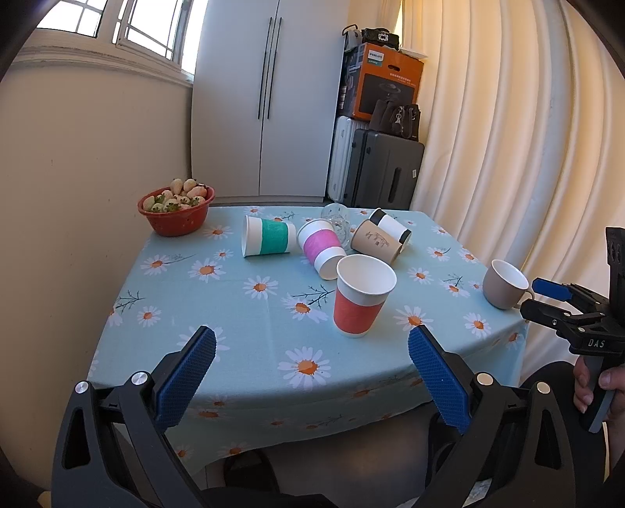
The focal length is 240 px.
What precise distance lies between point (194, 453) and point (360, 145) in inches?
60.79

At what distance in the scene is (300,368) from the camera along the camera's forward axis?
26.4cm

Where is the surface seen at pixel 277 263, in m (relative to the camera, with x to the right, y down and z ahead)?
(-0.064, 0.004, 0.432)

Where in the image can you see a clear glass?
(338,220)

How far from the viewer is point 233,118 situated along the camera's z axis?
135.8cm

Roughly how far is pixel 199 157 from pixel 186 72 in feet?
2.107

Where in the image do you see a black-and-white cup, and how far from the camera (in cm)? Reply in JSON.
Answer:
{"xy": [393, 226], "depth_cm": 49.4}

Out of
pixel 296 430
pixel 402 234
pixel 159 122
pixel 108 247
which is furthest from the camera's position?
pixel 159 122

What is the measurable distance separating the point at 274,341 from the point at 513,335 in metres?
0.493

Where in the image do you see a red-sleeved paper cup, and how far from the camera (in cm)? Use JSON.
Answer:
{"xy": [361, 297], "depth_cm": 25.7}

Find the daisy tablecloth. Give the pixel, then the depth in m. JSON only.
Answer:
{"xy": [254, 332], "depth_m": 0.299}

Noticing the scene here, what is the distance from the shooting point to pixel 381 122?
1202 millimetres

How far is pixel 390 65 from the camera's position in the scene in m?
1.074

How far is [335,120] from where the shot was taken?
1532 mm

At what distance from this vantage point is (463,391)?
61 mm

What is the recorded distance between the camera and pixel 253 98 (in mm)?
1309

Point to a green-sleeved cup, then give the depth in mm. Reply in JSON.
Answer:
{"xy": [268, 236], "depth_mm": 411}

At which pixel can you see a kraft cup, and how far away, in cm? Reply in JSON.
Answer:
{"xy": [377, 242], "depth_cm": 44.3}

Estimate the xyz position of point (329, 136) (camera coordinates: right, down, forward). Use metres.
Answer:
(0.113, -0.912, 1.589)

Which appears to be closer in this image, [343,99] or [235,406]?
[235,406]

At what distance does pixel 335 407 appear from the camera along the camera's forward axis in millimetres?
292

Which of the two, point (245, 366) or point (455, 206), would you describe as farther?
point (455, 206)

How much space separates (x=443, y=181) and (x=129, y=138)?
1.538 metres
